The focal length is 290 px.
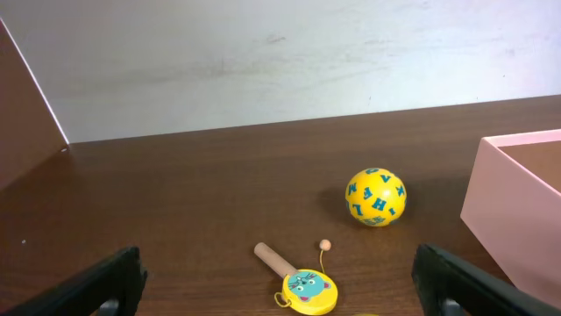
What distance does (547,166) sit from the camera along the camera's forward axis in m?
0.280

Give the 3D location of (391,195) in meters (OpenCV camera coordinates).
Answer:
(0.120, 0.040, 0.312)

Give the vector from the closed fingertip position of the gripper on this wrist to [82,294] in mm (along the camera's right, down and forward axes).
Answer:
(-47, -1, -28)

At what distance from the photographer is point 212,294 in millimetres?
288

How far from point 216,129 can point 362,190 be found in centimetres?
42.3

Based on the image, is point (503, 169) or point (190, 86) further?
point (190, 86)

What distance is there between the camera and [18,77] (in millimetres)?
589

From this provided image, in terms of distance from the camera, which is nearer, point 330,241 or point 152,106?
point 330,241

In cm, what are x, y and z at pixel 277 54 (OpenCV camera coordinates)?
(-1.0, -21.1, 58.0)

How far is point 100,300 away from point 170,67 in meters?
0.602

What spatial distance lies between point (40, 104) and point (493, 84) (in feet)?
3.236

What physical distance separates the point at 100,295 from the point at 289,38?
56.7cm

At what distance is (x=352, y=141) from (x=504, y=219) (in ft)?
0.957

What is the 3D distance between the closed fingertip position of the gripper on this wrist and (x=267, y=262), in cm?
22.2

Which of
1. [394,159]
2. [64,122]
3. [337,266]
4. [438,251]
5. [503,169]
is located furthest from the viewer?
[64,122]

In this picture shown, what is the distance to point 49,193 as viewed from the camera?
0.499m

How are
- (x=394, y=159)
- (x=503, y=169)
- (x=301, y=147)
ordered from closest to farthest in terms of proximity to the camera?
(x=503, y=169), (x=394, y=159), (x=301, y=147)

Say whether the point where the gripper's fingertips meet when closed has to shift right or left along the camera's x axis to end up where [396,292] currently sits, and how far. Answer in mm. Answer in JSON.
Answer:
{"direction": "right", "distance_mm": 108}

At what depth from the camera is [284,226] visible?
1.177ft

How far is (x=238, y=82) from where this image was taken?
23.95 inches

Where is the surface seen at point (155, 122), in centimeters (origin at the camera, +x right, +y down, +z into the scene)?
(-29.3, -8.4, 65.6)

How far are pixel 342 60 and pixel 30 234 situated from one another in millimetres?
604

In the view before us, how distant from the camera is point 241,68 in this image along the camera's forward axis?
0.594m

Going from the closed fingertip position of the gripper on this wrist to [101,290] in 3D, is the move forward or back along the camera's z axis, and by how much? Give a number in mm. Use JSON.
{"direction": "back", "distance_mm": 22}

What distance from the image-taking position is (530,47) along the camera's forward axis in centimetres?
55.7

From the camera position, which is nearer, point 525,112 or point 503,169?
point 503,169

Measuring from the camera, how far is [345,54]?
0.576 m
